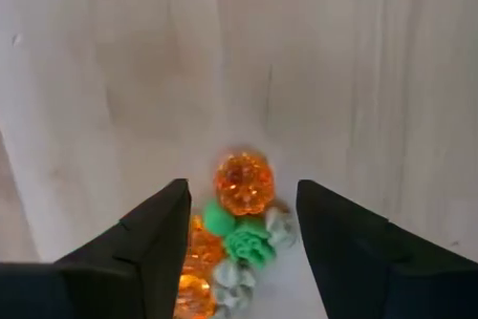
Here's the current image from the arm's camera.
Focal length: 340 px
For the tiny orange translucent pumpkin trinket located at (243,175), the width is 1 inch.
